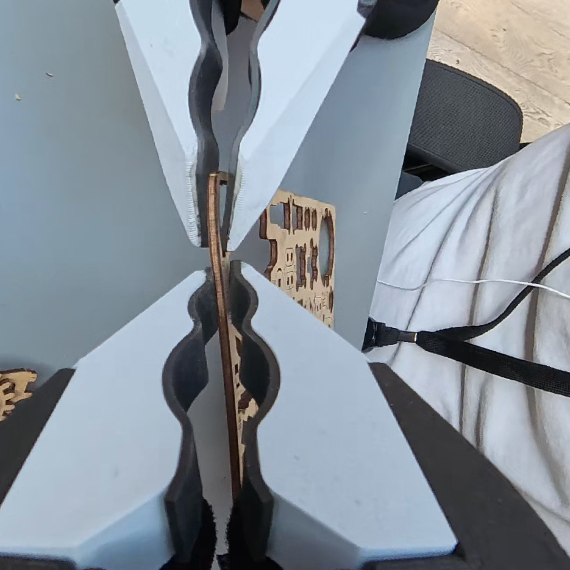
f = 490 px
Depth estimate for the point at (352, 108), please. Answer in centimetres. It's about 30.7 cm away.
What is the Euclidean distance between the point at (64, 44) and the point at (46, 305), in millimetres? Looks like 117 mm.
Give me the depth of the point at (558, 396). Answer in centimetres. The depth is 31.6 cm.
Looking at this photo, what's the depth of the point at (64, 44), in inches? About 8.5 in.
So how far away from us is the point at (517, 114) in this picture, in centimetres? Roughly 57.4 cm.
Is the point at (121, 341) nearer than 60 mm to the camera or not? Nope.
